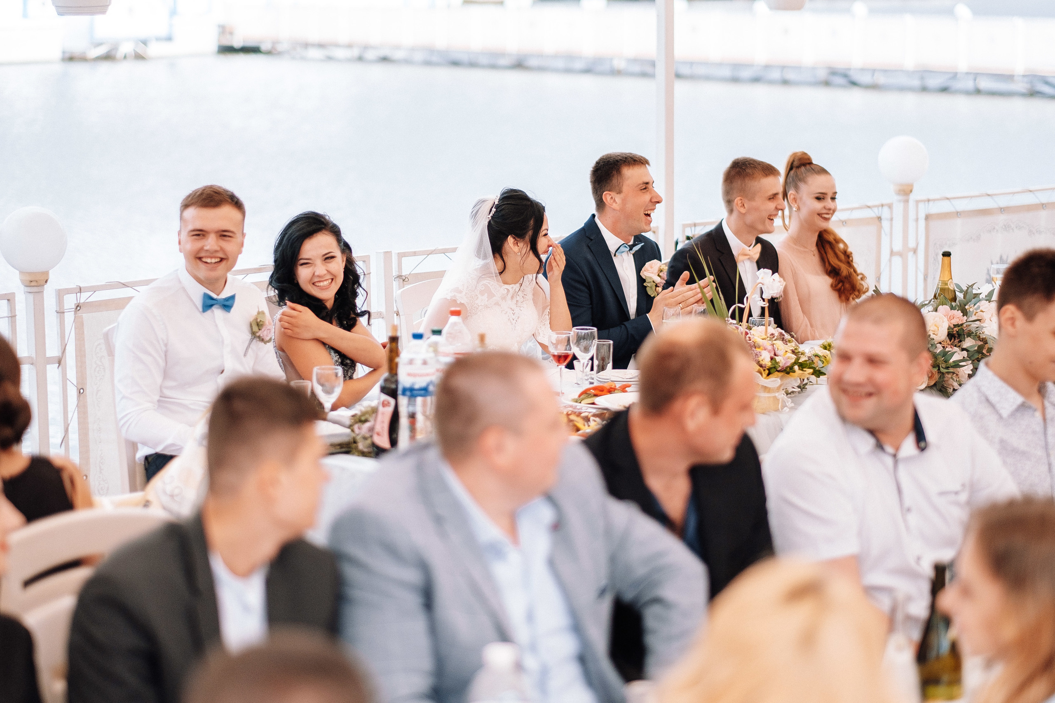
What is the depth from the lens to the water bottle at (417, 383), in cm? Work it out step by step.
Edges: (415, 331), (415, 441)
Physical size across the view: about 27.2 cm
Apparent size = 441 - 331 = 110 px
Focal length: about 2460 px
Distance from the camera = focal length * physical size / apparent size = 2460 * 27.2 / 110 = 608.3 cm
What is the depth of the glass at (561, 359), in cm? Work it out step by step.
Edges: (561, 331), (561, 393)
Physical size across the view: about 17.4 cm
Apparent size = 393 - 331 = 62 px
Distance from the camera = focal length * physical size / apparent size = 2460 * 17.4 / 62 = 690.4 cm
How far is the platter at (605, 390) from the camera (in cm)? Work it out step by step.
Edges: (572, 401), (630, 382)
Physical size across the view: about 15.9 cm
Apparent size = sqrt((630 - 572)^2 + (401 - 382)^2) = 61 px
Distance from the camera = focal length * physical size / apparent size = 2460 * 15.9 / 61 = 641.2 cm
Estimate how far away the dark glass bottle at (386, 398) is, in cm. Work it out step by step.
Edges: (392, 327), (387, 450)
Physical size across the view: about 30.9 cm
Apparent size = sqrt((392 - 387)^2 + (450 - 327)^2) = 123 px
Distance from the camera = focal length * physical size / apparent size = 2460 * 30.9 / 123 = 618.0 cm
